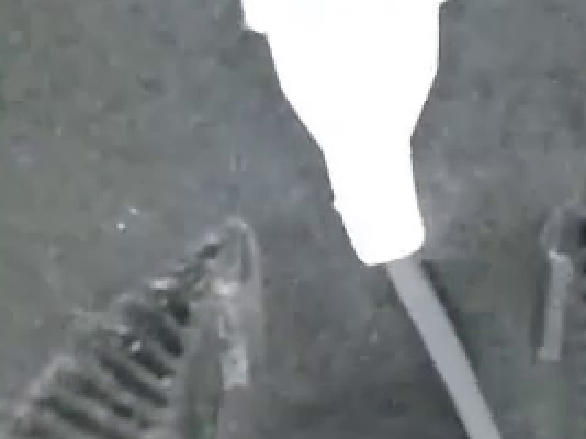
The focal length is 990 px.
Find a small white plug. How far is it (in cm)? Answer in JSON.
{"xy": [347, 25], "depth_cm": 11.5}
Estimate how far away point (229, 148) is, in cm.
12.9
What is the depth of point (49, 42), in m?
0.120
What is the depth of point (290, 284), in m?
0.137
